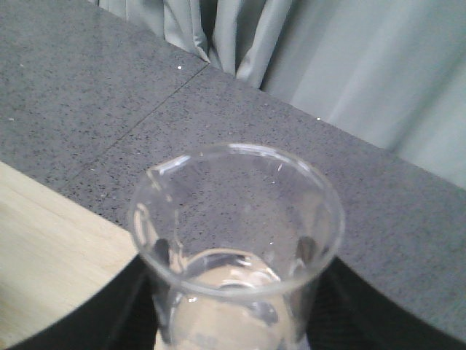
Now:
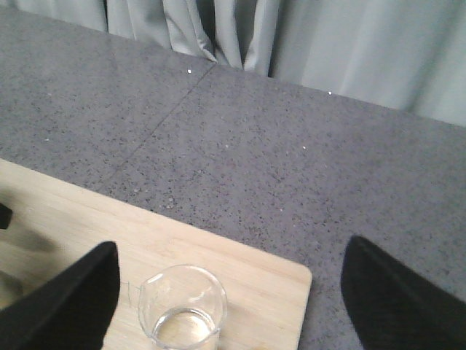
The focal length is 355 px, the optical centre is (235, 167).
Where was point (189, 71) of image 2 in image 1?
[179, 67]
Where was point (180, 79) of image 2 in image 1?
[168, 75]
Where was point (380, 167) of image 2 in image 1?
[357, 207]
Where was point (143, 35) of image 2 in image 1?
[135, 16]
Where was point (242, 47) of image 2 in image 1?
[238, 53]
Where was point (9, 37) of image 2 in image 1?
out of view
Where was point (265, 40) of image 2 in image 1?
[264, 52]
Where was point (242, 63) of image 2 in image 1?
[236, 70]
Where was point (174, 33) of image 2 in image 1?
[169, 23]
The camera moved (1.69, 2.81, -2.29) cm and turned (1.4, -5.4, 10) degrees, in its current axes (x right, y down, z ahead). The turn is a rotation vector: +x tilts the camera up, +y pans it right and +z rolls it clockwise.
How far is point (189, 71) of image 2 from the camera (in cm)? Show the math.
In image 1: (179, 67)
Lens distortion: small
With the camera's turn undone = (179, 67) rotated by (-1.4, 5.4, -10) degrees = (198, 86)
Parallax in y = 86 - 71 = 15 px
Pixels from centre = 86 - 167 = -81 px
Depth = (focal length * move down - pixels from centre * move ahead) / parallax = (355 * 2.81 - (-81) * (-2.29)) / 15 = (997.55 - 185.49) / 15 = 812.06 / 15 = 54.1 cm
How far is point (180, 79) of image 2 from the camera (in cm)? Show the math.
In image 1: (168, 75)
Lens distortion: small
With the camera's turn undone = (168, 75) rotated by (-1.4, 5.4, -10) degrees = (188, 95)
Parallax in y = 95 - 79 = 16 px
Pixels from centre = 95 - 167 = -72 px
Depth = (focal length * move down - pixels from centre * move ahead) / parallax = (355 * 2.81 - (-72) * (-2.29)) / 16 = (997.55 - 164.88) / 16 = 832.67 / 16 = 52.0 cm
